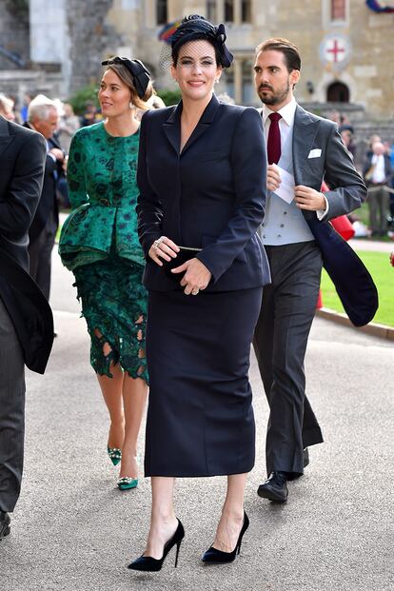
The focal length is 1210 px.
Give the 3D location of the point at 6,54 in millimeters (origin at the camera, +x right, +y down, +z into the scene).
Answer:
(-7612, -9605, 48312)

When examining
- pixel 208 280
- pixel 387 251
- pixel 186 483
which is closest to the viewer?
pixel 208 280

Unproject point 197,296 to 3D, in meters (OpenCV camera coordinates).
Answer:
(0.00, 0.00, 4.95)

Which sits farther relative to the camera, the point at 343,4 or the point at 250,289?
the point at 343,4

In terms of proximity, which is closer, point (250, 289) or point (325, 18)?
point (250, 289)

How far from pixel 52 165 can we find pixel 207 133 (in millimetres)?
5483

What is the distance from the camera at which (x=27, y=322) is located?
17.7 feet

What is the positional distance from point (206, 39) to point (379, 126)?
32.6 metres

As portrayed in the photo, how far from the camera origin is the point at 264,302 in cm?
625

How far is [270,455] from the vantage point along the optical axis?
5977 mm

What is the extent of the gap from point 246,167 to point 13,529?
195cm

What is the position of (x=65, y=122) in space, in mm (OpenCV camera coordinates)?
(-3156, -4147, 29000)

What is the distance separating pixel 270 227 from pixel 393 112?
38643 mm

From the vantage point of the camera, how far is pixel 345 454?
22.0ft

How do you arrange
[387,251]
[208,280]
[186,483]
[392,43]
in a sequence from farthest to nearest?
1. [392,43]
2. [387,251]
3. [186,483]
4. [208,280]

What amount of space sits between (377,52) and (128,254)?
39572 millimetres

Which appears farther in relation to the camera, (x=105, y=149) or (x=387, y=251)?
(x=387, y=251)

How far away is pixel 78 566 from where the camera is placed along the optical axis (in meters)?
4.90

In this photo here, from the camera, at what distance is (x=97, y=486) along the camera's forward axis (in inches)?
242

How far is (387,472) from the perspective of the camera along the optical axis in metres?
6.30

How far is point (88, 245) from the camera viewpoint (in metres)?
6.14

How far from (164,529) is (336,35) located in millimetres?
41157

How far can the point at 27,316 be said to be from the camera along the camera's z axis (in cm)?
540
